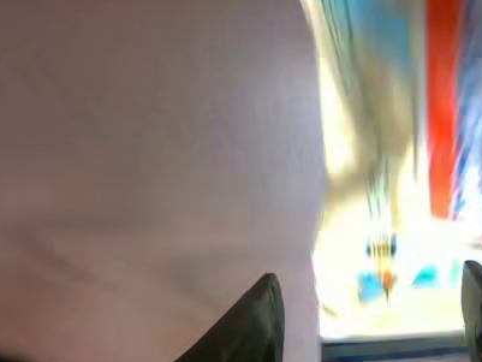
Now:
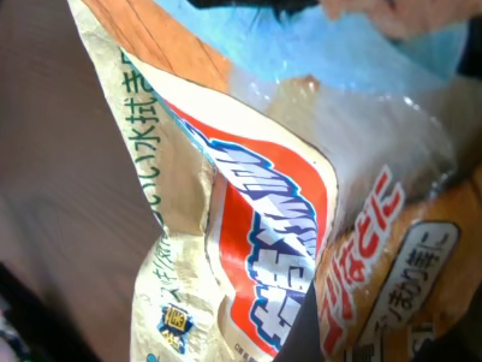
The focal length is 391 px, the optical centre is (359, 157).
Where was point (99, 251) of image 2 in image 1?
[12, 214]
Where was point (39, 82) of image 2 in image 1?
out of view
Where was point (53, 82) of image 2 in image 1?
out of view
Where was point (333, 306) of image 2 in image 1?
moved
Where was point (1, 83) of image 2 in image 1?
out of view
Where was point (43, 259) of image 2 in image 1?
out of view
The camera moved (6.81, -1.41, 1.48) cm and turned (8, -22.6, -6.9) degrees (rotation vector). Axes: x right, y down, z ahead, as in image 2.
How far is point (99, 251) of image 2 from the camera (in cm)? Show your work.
Match in image 1: (12, 214)
Lens distortion: too large to triangulate
Estimated depth ≈ 25.0 cm
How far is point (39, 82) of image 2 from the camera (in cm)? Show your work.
Match in image 1: out of view, so can't triangulate
Estimated depth ≈ 20.6 cm
